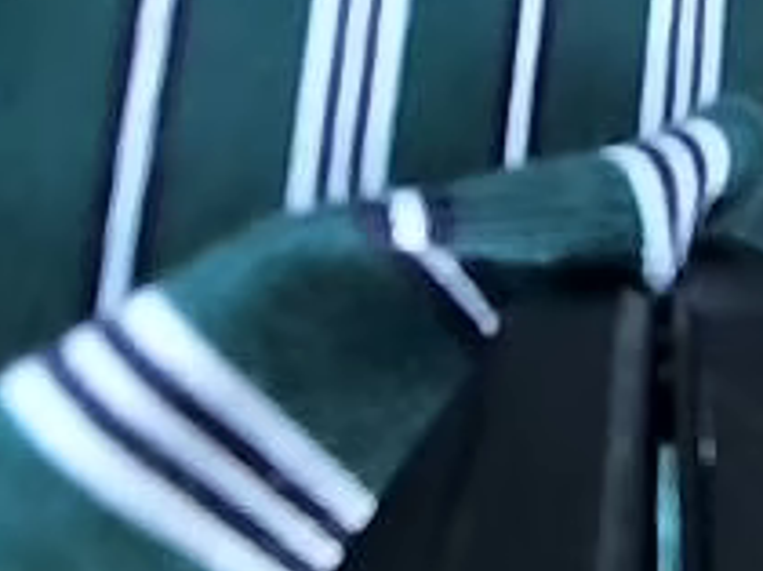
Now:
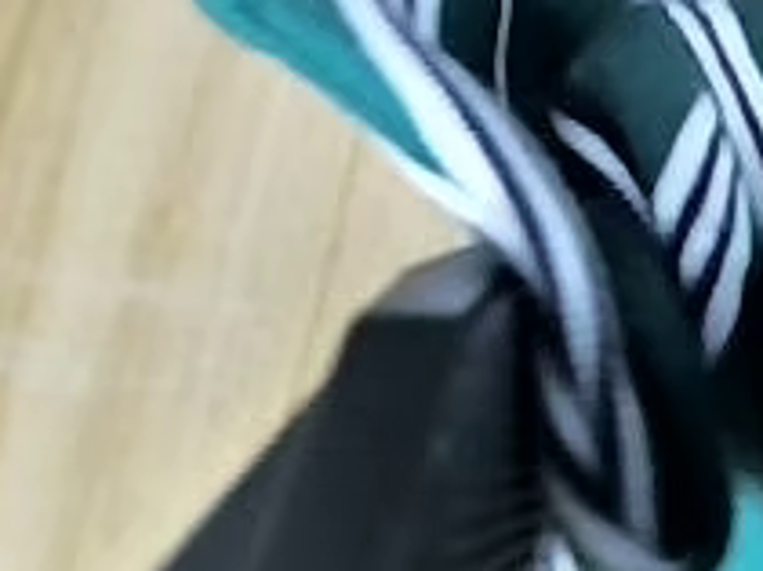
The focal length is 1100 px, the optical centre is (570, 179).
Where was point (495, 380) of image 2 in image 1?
on the gripper
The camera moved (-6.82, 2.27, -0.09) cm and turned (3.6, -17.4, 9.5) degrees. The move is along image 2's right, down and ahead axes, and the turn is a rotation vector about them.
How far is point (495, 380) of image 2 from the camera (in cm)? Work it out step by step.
Same point in image 1: it moves with the camera, so can't triangulate
Estimated depth ~ 7.4 cm
